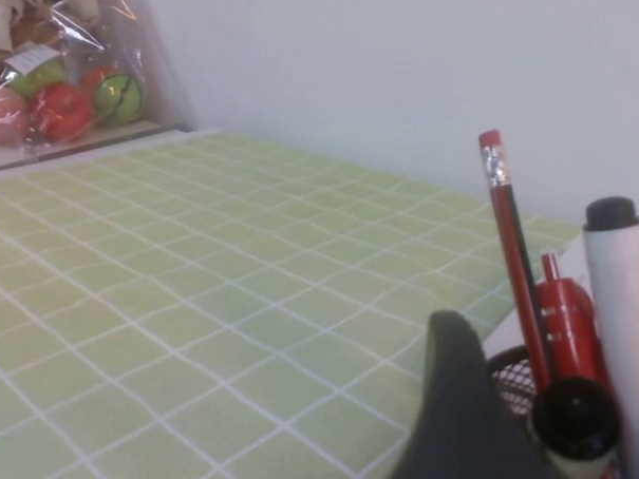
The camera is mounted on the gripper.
the pencil at (512, 255) camera range (cm)	19.6
the white marker at (622, 319) observed depth (cm)	18.0
camera-to-spot at (231, 386) distance (cm)	34.2
viewer distance to the spot at (484, 389) (cm)	8.4
depth order the spot at (315, 74) vs the spot at (30, 370) - farther	spot at (315, 74)
straight-line distance the pencil at (512, 255) to the white marker at (622, 319) (cm)	3.5
